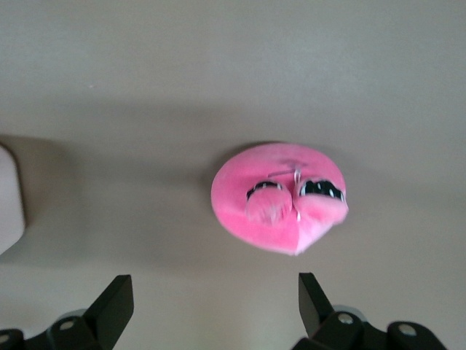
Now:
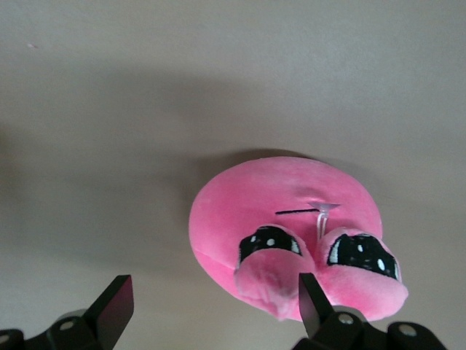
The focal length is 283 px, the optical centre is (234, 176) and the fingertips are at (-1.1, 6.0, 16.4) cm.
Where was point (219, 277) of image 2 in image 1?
[236, 226]
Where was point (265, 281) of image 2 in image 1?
[262, 204]
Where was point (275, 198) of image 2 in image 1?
[267, 167]
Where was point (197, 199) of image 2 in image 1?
[215, 178]
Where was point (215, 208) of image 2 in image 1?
[228, 180]
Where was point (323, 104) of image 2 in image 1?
[297, 105]
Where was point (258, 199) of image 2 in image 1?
[256, 169]
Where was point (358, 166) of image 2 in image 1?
[327, 147]
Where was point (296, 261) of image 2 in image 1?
[280, 192]
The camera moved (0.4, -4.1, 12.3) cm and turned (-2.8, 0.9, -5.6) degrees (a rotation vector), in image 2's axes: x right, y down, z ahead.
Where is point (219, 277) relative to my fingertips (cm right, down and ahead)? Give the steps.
Match in image 1: (236, 226)
Lens distortion: small
With the camera's turn undone = (236, 226) rotated by (2.8, -0.9, 5.6) degrees = (227, 212)
Shift in y = 212 − 277 = -65 px
Pixels from centre = 212 − 176 = 36 px
Depth = (focal length × move down − pixels from centre × move ahead) ÷ shift = (283 × (-4.1) − 36 × 12.3) ÷ (-65) = (-1160.3 − 442.8) ÷ (-65) = -1603.1 ÷ (-65) = 24.7 cm
Right of the camera = (x − centre x) × depth ÷ focal length = (219 − 234) × 24.7 ÷ 283 = -1.3 cm
Down from the camera = (y − centre y) × depth ÷ focal length = (277 − 176) × 24.7 ÷ 283 = 8.8 cm
Offset = (right, down, depth) − fingertips = (-1.3, 8.8, 24.7) − (-1.1, 6.0, 16.4) = (-0.2, 2.8, 8.3) cm
Between the fingers? no
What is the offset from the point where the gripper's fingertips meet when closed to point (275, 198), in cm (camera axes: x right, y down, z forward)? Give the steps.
Match in image 1: (267, 167)
Lens distortion: small
With the camera's turn undone = (267, 167) rotated by (2.8, -0.9, 5.6) degrees = (264, 156)
Shift in y = 156 − 198 = -42 px
Pixels from centre = 156 − 176 = -20 px
Depth = (focal length × move down − pixels from centre × move ahead) ÷ shift = (283 × (-4.1) − (-20) × 12.3) ÷ (-42) = (-1160.3 − (-246)) ÷ (-42) = -914.3 ÷ (-42) = 21.8 cm
Right of the camera = (x − centre x) × depth ÷ focal length = (275 − 234) × 21.8 ÷ 283 = 3.2 cm
Down from the camera = (y − centre y) × depth ÷ focal length = (198 − 176) × 21.8 ÷ 283 = 1.7 cm
Offset = (right, down, depth) − fingertips = (3.2, 1.7, 21.8) − (-1.1, 6.0, 16.4) = (4.3, -4.3, 5.4) cm
Between the fingers? no
